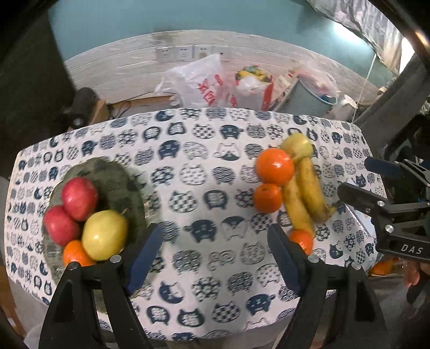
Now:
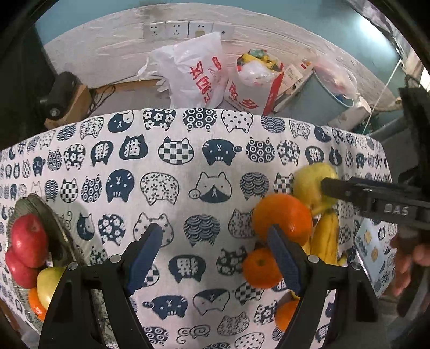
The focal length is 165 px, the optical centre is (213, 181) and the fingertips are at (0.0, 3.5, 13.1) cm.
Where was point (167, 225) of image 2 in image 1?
[201, 171]
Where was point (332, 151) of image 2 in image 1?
[308, 130]
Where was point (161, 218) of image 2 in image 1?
[198, 167]
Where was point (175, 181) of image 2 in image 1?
[205, 147]
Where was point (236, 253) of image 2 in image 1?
[247, 192]
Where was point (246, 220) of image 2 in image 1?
[251, 172]
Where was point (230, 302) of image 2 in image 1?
[248, 230]
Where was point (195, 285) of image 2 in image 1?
[221, 213]
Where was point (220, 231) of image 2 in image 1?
[235, 177]
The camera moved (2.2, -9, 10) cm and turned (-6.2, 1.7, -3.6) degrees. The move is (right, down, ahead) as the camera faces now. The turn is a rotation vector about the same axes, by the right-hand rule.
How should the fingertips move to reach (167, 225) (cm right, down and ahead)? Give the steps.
Same point in image 1: (201, 171)
Lens distortion: small
Corrected for the turn = (201, 171) rotated by (6.2, -1.7, 3.6) degrees = (197, 152)
Parallax in y = 152 − 225 = -73 px
Pixels from centre = 152 − 181 = -29 px
Depth = (focal length × move down − pixels from centre × move ahead) ÷ parallax = (165 × (-9) − (-29) × 10) ÷ (-73) = (-1485 − (-290)) ÷ (-73) = -1195 ÷ (-73) = 16.4 cm
Right of the camera ≈ -4.9 cm
Down from the camera ≈ 4.6 cm
Offset = (right, down, depth) − fingertips = (-4.9, 4.6, 16.4) − (0.0, 3.5, 13.1) = (-4.9, 1.1, 3.3) cm
Would the fingertips close on that exact spot? no
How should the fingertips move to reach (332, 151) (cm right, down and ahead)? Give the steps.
Same point in image 1: (308, 130)
Lens distortion: too large to triangulate
Depth ≈ 22.3 cm
Right of the camera ≈ 19.9 cm
Down from the camera ≈ -5.0 cm
Offset = (right, down, depth) − fingertips = (19.9, -5.0, 22.3) − (0.0, 3.5, 13.1) = (19.9, -8.5, 9.2) cm
Would the fingertips close on that exact spot? no
